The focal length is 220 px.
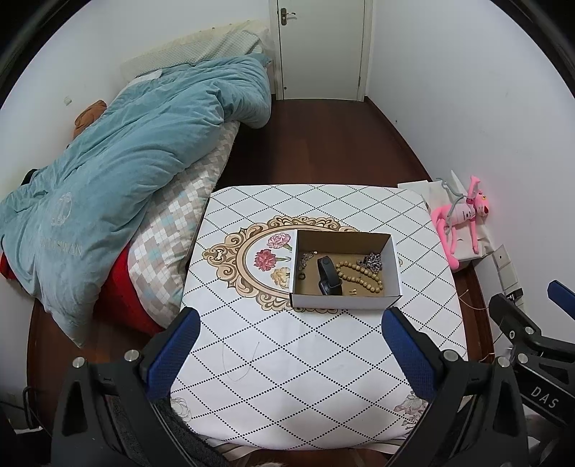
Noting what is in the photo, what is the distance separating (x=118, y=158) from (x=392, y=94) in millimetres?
1867

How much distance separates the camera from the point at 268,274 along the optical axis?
1.375ft

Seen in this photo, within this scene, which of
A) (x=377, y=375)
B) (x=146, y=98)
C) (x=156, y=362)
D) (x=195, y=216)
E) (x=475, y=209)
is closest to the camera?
(x=156, y=362)

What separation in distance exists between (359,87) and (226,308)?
7.952 feet

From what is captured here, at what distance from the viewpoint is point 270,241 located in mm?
461

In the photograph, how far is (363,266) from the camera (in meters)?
0.415

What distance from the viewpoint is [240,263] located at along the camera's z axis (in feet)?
1.426

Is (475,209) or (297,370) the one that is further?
(475,209)

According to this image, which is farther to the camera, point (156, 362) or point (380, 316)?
point (380, 316)

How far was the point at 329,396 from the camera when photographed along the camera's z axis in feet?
0.957

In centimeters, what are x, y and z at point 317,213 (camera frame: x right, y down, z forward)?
(6.2, -7.1, 49.9)

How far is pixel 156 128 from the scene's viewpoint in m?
0.441

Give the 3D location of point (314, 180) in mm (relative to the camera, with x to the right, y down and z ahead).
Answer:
(144, -365, 1225)

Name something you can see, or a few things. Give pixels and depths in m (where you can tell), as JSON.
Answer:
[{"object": "rumpled teal duvet", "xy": [143, 161], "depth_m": 0.399}, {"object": "table", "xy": [288, 359], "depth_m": 0.331}, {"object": "ornate floral medallion", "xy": [251, 258], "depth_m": 0.440}, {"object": "dark ring", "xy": [302, 275]}, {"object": "tangled silvery chain", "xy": [373, 260]}, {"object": "black smartwatch", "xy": [329, 275], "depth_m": 0.357}]

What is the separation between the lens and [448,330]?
33.0 cm

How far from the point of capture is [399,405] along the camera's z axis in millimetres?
267

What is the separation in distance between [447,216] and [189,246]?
94.4cm

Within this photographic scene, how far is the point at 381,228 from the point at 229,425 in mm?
499
